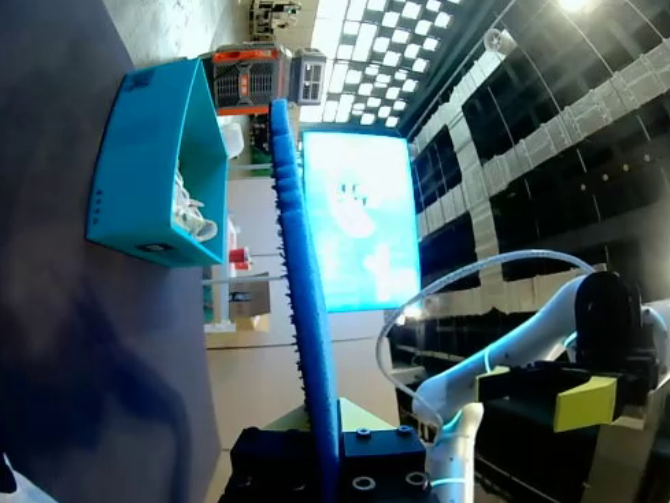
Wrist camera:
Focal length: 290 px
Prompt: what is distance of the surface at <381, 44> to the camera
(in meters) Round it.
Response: Maybe 5.16 m.

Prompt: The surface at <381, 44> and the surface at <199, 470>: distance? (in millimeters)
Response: Around 7081 mm.

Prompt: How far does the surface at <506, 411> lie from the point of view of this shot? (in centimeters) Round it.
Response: Somewhere near 400 cm.

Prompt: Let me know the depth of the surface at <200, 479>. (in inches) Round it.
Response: That's 21 in.

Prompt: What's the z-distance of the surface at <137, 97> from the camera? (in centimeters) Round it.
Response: 33 cm from the camera.

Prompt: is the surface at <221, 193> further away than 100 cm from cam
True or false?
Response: false

